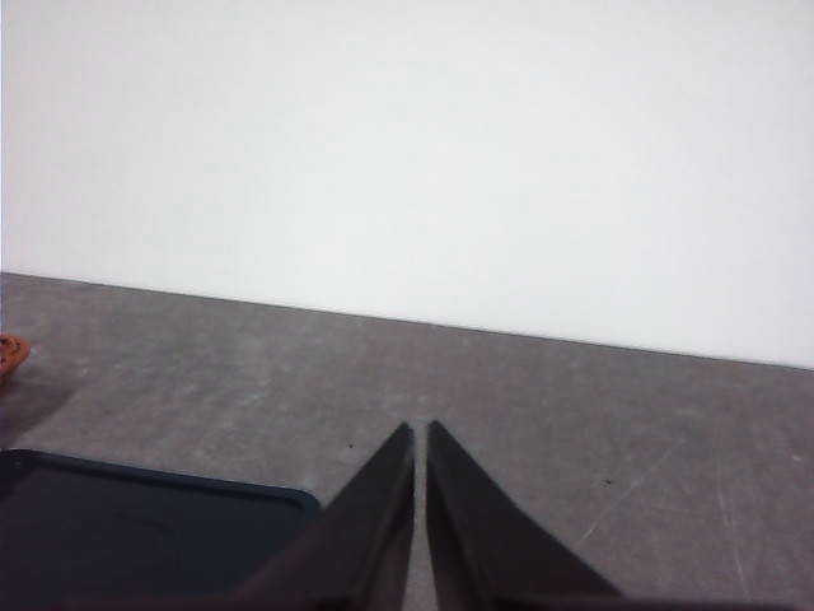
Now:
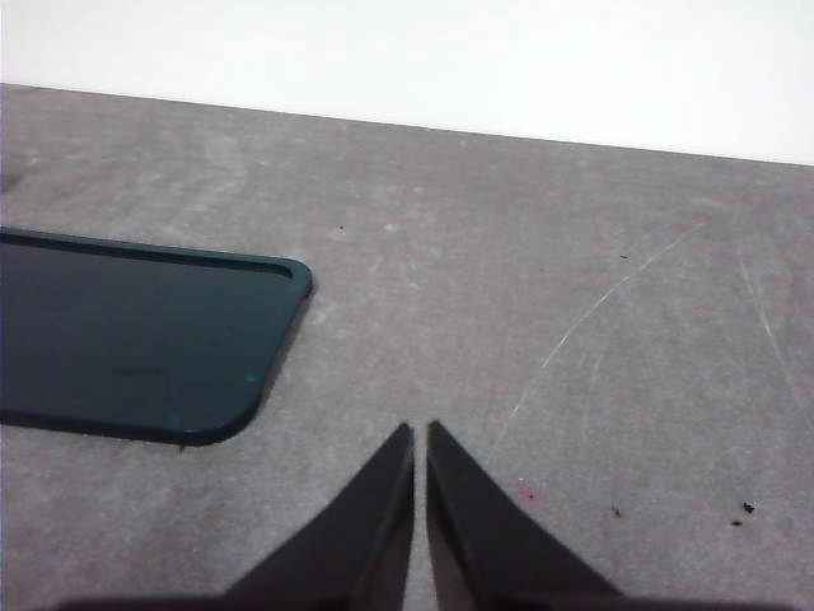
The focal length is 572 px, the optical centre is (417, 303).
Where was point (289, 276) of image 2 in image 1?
[300, 511]
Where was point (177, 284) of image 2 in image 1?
[201, 519]
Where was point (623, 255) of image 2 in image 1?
[608, 479]
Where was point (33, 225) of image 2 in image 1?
[80, 448]
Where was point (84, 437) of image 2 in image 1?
out of view
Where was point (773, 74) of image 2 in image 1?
[745, 288]
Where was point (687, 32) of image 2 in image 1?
[662, 253]
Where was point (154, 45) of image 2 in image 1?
[198, 253]
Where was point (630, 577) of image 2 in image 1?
out of view
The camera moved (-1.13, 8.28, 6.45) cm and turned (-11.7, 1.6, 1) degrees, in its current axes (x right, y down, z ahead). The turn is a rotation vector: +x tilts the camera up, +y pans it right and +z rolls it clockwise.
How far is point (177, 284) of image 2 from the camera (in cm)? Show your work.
Match in image 1: (201, 519)
Lens distortion: small
With the camera's turn undone = (201, 519) rotated by (11.7, -1.6, -1) degrees = (197, 399)
Disparity in y = 399 − 284 = 115 px
Pixels from centre = 399 − 303 = 96 px
Depth = (focal length × move down − pixels from centre × move ahead) / disparity = (572 × 8.28 − 96 × 6.45) / 115 = (4736.16 − 619.2) / 115 = 4116.96 / 115 = 35.8 cm
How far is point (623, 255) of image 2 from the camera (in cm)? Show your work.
Match in image 1: (608, 479)
Lens distortion: small
With the camera's turn undone = (608, 479) rotated by (11.7, -1.6, -1) degrees = (585, 353)
Disparity in y = 353 − 255 = 98 px
Pixels from centre = 353 − 303 = 50 px
Depth = (focal length × move down − pixels from centre × move ahead) / disparity = (572 × 8.28 − 50 × 6.45) / 98 = (4736.16 − 322.5) / 98 = 4413.66 / 98 = 45.0 cm
